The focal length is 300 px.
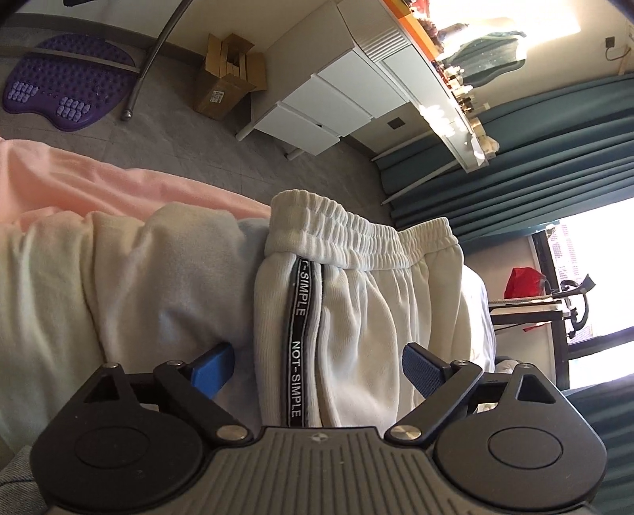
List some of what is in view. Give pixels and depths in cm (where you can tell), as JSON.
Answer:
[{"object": "purple mat", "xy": [63, 95]}, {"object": "cardboard box", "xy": [226, 87], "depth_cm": 92.3}]

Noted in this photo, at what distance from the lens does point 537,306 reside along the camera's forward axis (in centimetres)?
107.1

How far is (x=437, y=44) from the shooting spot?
76.0 cm

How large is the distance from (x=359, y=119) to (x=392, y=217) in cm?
100.8

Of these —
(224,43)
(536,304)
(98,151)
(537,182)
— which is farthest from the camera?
(537,182)

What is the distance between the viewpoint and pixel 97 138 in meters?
0.684

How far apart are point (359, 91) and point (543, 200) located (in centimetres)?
123.4

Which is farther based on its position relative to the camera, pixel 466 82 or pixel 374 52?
pixel 466 82

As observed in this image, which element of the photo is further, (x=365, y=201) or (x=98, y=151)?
(x=365, y=201)

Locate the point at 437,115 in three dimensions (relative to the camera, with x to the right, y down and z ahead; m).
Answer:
(0.504, -0.689, 1.056)

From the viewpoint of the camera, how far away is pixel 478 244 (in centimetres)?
160.5

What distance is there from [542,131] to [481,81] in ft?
1.790

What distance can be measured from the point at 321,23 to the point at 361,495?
1.262 metres

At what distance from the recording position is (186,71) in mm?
997

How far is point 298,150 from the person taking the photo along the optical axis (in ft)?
4.330

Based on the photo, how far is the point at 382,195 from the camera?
2.013 m

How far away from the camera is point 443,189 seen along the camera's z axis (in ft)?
5.724

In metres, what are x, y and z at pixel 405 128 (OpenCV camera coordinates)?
(0.564, -0.970, 1.696)
